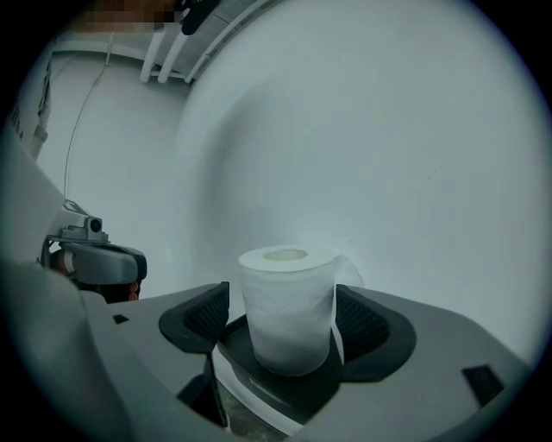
How far is the spot at pixel x=161, y=267 from where the picture was taken?
(1) 71.9 cm (2) 102.1 cm (3) 145.2 cm
-> (1) 71.9 cm
Estimate the camera's range to the spot at pixel x=235, y=185.
(1) 58.9 cm (2) 27.4 cm (3) 272.9 cm (4) 126.8 cm
-> (2) 27.4 cm
Compute the norm of the vector from the spot at pixel x=229, y=255 to the spot at pixel x=235, y=185.
(1) 15.9 cm (2) 9.3 cm
-> (1) 15.9 cm
depth check: the spot at pixel x=269, y=139 vs the spot at pixel x=229, y=255, which is farther
(1) the spot at pixel x=229, y=255 (2) the spot at pixel x=269, y=139
-> (1) the spot at pixel x=229, y=255
Quick one: how much further out is the spot at pixel x=210, y=110 than the spot at pixel x=244, y=125?
(1) 4.4 cm (2) 13.3 cm (3) 7.6 cm
-> (2) 13.3 cm
Depth estimate for the spot at pixel x=199, y=140, please.
(1) 43.3 cm (2) 12.7 cm (3) 23.5 cm (4) 6.9 cm
-> (1) 43.3 cm
Next, the distance between the spot at pixel x=210, y=110 and the spot at pixel x=199, y=140.
(1) 28.6 cm (2) 13.0 cm
-> (2) 13.0 cm
